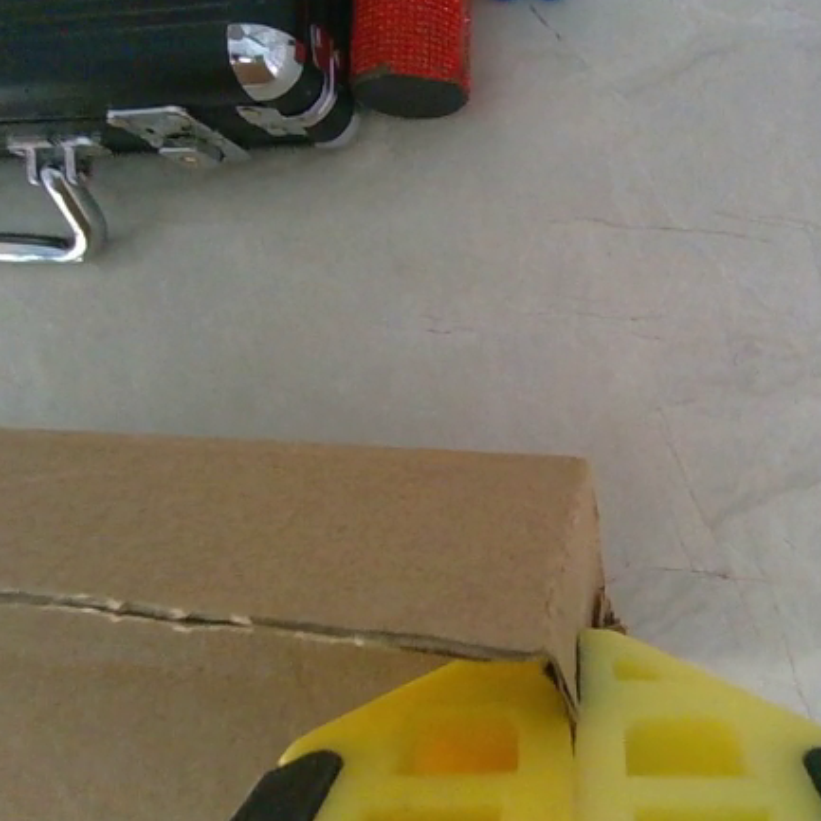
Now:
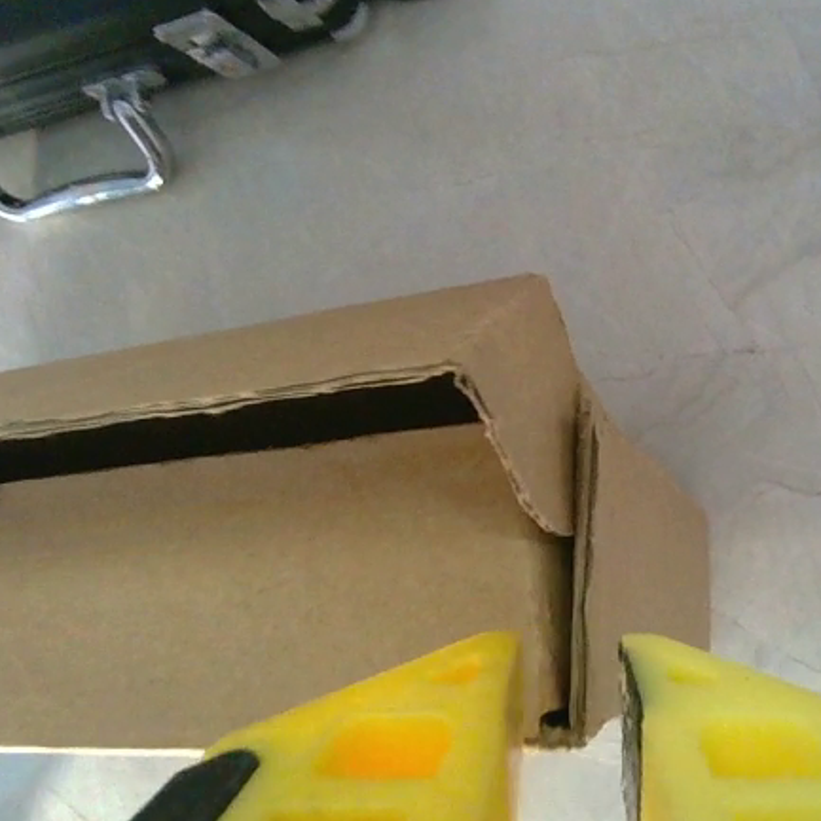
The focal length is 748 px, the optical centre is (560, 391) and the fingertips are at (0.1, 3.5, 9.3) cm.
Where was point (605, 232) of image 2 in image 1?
[587, 418]
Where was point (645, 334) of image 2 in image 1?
[614, 536]
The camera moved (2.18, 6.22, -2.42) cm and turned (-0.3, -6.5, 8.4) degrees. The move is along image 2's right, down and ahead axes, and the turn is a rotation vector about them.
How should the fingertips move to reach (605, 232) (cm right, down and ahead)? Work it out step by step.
Same point in image 1: (587, 418)
Lens distortion: small
Corrected for the turn = (587, 418) rotated by (0.3, 6.5, -8.4) degrees = (676, 404)
Disparity in y = 404 - 232 = 172 px
Pixels from centre = 404 - 391 = 13 px
Depth = (focal length * move down - pixels from centre * move ahead) / disparity = (748 * 6.22 - 13 * (-2.42)) / 172 = (4652.56 - (-31.46)) / 172 = 4684.02 / 172 = 27.2 cm
Right of the camera = (x - centre x) * depth / focal length = (605 - 560) * 27.2 / 748 = 1.6 cm
Down from the camera = (y - centre y) * depth / focal length = (232 - 391) * 27.2 / 748 = -5.8 cm
Offset = (right, down, depth) - fingertips = (1.6, -5.8, 27.2) - (0.1, 3.5, 9.3) = (1.5, -9.3, 17.9) cm
Between the fingers? no
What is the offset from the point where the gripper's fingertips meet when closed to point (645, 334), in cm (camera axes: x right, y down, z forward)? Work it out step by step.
Same point in image 1: (614, 536)
Lens distortion: small
Corrected for the turn = (614, 536) rotated by (0.3, 6.5, -8.4) degrees = (721, 518)
Disparity in y = 518 - 334 = 184 px
Pixels from centre = 518 - 391 = 127 px
Depth = (focal length * move down - pixels from centre * move ahead) / disparity = (748 * 6.22 - 127 * (-2.42)) / 184 = (4652.56 - (-307.34)) / 184 = 4959.9 / 184 = 27.0 cm
Right of the camera = (x - centre x) * depth / focal length = (645 - 560) * 27.0 / 748 = 3.1 cm
Down from the camera = (y - centre y) * depth / focal length = (334 - 391) * 27.0 / 748 = -2.1 cm
Offset = (right, down, depth) - fingertips = (3.1, -2.1, 27.0) - (0.1, 3.5, 9.3) = (3.0, -5.6, 17.7) cm
Between the fingers? no
